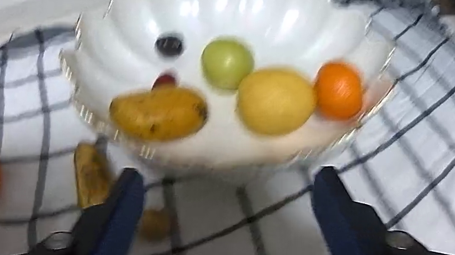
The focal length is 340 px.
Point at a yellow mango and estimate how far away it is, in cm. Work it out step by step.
Pixel: (159, 113)
Endpoints: (152, 89), (165, 141)
Span in the image = sqrt((165 - 152)^2 + (141 - 89)^2) = 54 px
Actual span: about 4.2 cm
Distance from the camera = focal length * actual span / span in the image = 340 * 4.2 / 54 = 26.4 cm
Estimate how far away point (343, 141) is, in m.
0.19
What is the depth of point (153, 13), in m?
0.37
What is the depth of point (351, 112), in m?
0.25
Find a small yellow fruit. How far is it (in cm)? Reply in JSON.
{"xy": [155, 223], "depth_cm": 20.6}
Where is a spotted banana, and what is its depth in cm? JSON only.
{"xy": [91, 173], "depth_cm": 22.5}
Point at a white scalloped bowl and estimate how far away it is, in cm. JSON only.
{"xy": [268, 11], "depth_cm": 38.6}
